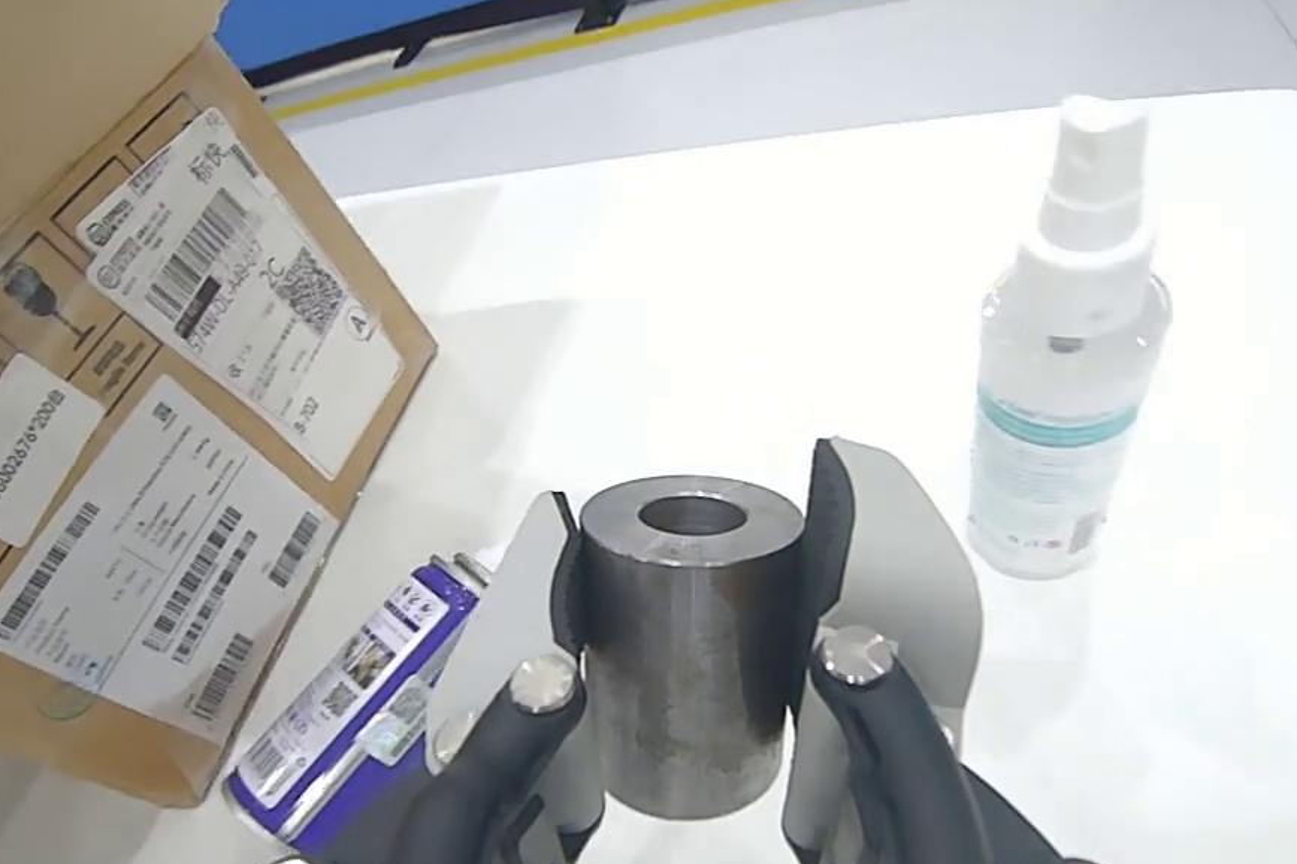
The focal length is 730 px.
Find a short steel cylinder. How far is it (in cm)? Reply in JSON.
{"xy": [686, 562], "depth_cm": 10.0}
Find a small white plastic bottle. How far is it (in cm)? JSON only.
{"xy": [1078, 320], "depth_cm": 15.2}
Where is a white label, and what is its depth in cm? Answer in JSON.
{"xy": [200, 250], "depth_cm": 25.2}
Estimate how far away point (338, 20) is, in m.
2.370
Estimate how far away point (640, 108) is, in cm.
179.8
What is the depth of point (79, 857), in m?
0.257
